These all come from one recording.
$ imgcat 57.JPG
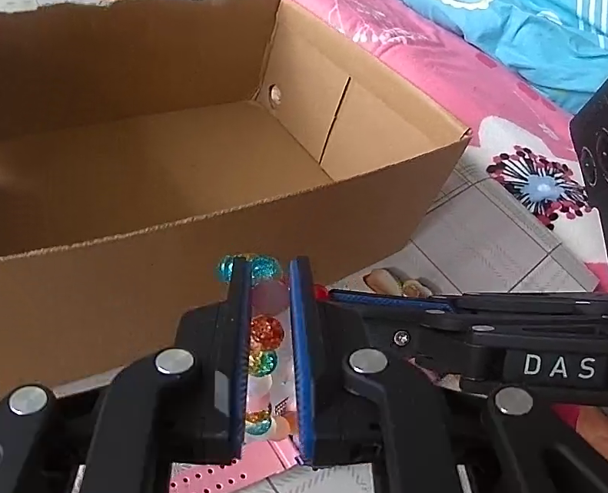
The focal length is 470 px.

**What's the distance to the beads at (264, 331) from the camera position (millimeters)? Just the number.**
122

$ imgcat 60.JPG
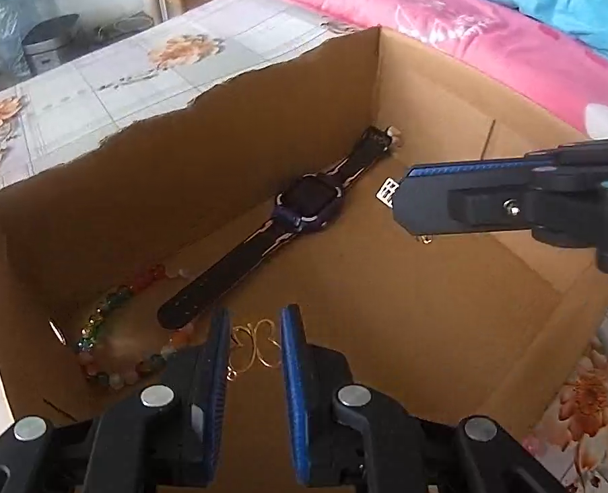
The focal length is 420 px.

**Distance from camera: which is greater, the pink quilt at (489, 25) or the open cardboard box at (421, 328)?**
pink quilt

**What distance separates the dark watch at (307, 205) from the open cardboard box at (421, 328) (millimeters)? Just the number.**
115

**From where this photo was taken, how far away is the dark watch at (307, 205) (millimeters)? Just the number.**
291

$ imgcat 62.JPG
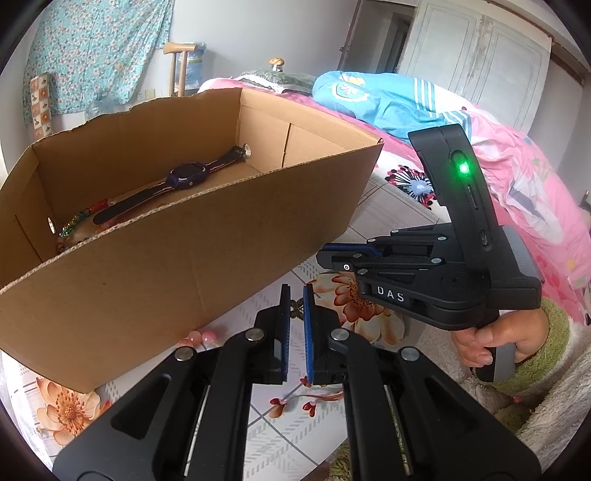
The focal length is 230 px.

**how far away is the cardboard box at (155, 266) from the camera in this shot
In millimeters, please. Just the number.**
78

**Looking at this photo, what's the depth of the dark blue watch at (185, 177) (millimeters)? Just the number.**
245

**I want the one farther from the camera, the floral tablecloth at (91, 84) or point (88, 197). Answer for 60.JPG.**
floral tablecloth at (91, 84)

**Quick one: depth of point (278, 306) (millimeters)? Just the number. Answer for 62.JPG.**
101

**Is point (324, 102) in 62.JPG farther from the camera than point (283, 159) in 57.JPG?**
yes

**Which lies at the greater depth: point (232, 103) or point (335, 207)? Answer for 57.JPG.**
point (232, 103)

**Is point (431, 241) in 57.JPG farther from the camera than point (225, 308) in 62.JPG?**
yes

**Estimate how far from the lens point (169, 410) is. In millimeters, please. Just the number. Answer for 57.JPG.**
77

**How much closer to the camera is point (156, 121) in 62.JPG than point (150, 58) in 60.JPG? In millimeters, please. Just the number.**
283

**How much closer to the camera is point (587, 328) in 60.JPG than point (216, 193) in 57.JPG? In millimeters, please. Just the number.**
205

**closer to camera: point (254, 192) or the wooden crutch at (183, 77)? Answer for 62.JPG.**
point (254, 192)

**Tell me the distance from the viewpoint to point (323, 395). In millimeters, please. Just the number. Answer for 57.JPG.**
82

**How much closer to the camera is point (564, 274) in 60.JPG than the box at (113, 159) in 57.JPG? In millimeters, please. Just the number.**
81

